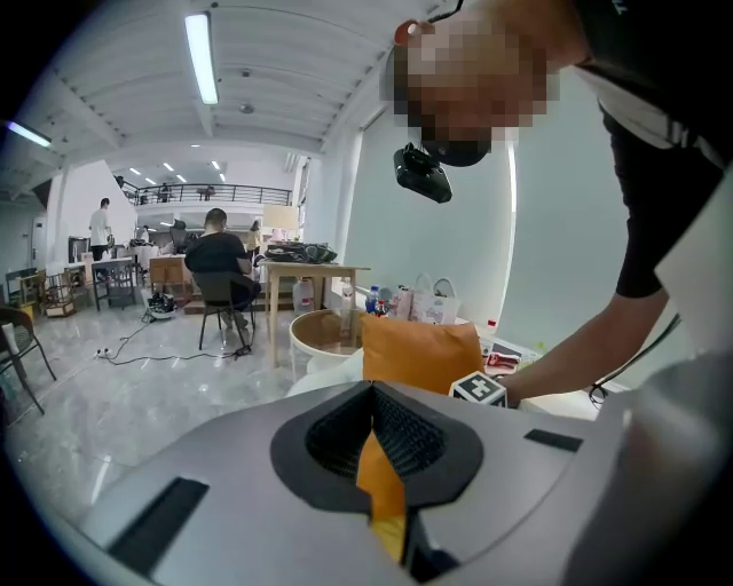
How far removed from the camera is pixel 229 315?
4.698 feet

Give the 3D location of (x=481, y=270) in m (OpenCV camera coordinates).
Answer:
(0.601, -0.119, 0.833)

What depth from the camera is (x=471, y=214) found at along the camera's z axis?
0.837 metres

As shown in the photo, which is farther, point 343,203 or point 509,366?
point 343,203

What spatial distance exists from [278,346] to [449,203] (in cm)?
172.0

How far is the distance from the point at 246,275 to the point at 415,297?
130.3cm

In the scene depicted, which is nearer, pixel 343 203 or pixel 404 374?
pixel 404 374

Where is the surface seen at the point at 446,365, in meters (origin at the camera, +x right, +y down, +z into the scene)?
(0.194, 0.184, 0.399)

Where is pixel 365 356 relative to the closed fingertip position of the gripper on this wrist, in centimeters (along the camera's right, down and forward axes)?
(-1.6, 10.5, 30.7)

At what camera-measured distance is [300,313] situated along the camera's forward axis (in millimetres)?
2187

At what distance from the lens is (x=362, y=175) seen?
1.757 metres

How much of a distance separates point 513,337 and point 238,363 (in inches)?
68.04

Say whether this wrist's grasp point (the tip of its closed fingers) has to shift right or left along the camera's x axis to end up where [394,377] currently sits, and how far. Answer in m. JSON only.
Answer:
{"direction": "right", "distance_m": 0.050}

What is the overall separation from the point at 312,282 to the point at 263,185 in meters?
3.876

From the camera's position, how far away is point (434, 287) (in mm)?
1125

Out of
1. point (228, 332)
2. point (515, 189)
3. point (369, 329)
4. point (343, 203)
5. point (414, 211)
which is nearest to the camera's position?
point (369, 329)

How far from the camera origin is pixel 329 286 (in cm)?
224.2

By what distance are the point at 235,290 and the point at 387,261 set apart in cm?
127.5

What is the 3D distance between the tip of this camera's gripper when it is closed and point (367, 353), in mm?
321

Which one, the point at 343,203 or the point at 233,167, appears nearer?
the point at 343,203

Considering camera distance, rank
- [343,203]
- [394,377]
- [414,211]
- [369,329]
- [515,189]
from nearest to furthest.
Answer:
1. [394,377]
2. [369,329]
3. [515,189]
4. [414,211]
5. [343,203]

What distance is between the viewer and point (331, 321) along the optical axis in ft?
3.750

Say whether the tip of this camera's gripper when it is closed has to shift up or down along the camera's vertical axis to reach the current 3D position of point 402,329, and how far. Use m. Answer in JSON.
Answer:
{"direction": "down", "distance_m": 0.041}

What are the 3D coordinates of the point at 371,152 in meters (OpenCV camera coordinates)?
(0.027, -1.528, 1.591)

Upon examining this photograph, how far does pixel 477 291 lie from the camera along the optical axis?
868 mm

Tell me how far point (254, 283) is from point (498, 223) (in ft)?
5.972

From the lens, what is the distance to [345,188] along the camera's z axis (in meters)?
1.865
